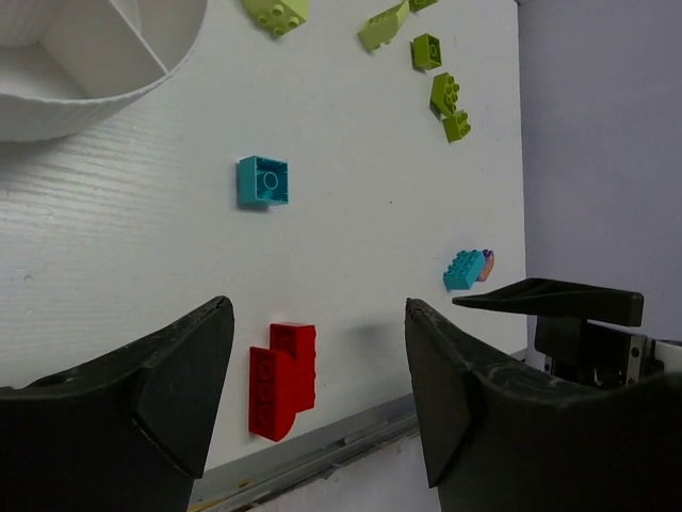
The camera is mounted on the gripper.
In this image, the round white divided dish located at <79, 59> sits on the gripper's left.
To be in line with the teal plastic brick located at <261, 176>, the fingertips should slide 5 centimeters left.
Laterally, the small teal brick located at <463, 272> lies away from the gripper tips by 17 centimeters right.
